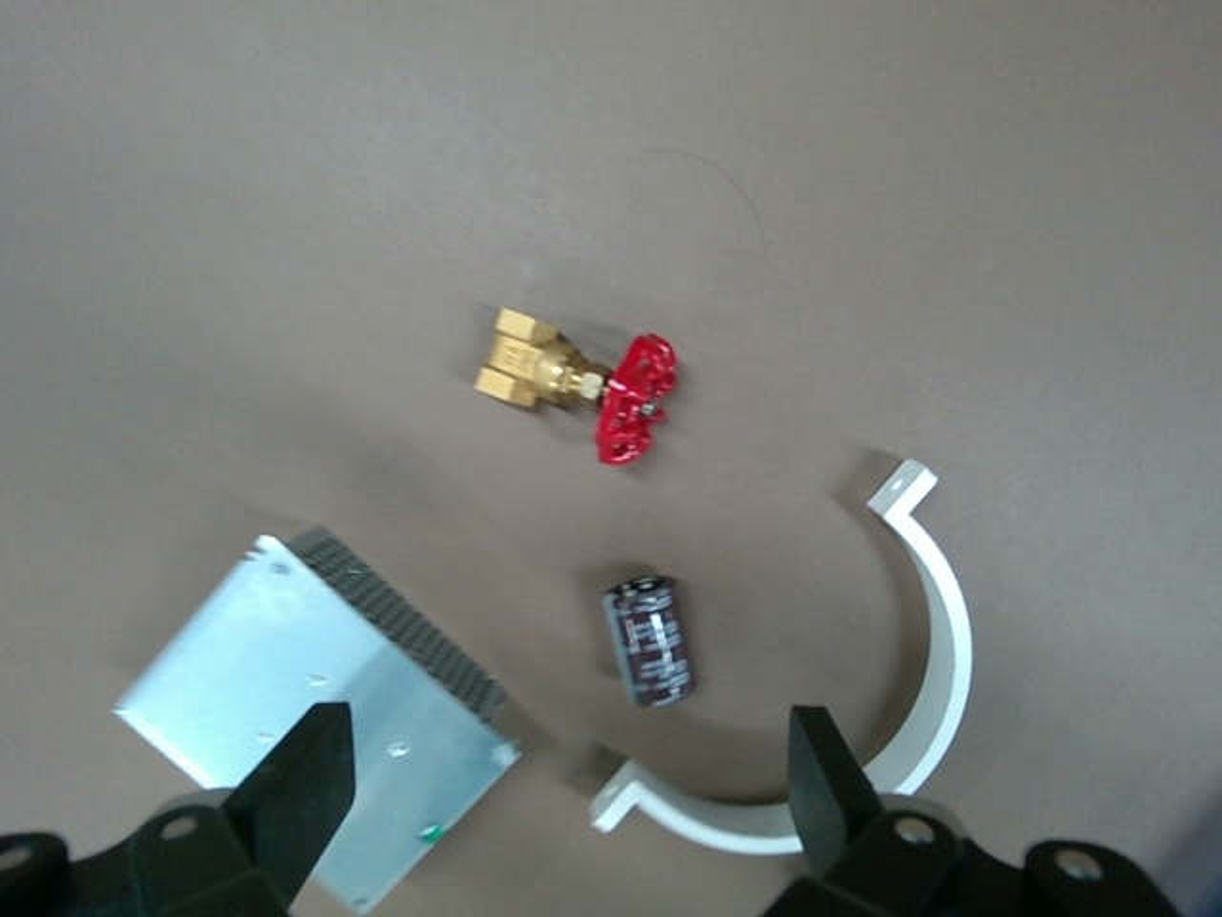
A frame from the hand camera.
Q1. what length is the electrolytic capacitor at (650, 639)
No need to be exact. Answer in a sentence.
A1. Physically, the electrolytic capacitor at (650, 639) is about 51 millimetres in length.

Q2. width of the electrolytic capacitor at (650, 639)? No need to be exact. Answer in a sentence.
A2. The width of the electrolytic capacitor at (650, 639) is 28 millimetres.

Q3. Straight-line distance, the grey metal box at (363, 675) to the electrolytic capacitor at (650, 639)? No need to be exact. Answer in a sentence.
A3. distance from the grey metal box at (363, 675) to the electrolytic capacitor at (650, 639) is roughly 113 millimetres

Q4. Estimate how far the red-handled brass valve at (571, 379) lies from the white bracket at (936, 631) in the physical scene. No need to be exact. Answer in a sentence.
A4. Going straight from the white bracket at (936, 631) to the red-handled brass valve at (571, 379) covers 186 millimetres.

